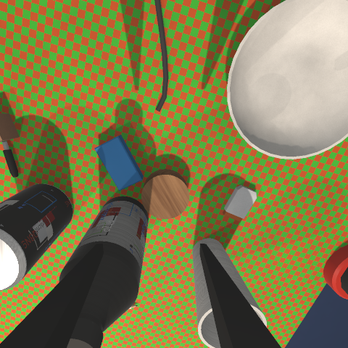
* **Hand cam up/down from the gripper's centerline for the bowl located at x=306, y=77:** up
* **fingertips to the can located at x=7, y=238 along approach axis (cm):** 3.2
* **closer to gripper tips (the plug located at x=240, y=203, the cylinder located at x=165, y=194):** cylinder
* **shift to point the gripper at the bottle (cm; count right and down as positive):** (-3.1, +3.0)
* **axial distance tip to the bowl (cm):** 13.5
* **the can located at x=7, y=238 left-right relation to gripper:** left
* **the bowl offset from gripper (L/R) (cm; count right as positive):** +16.9
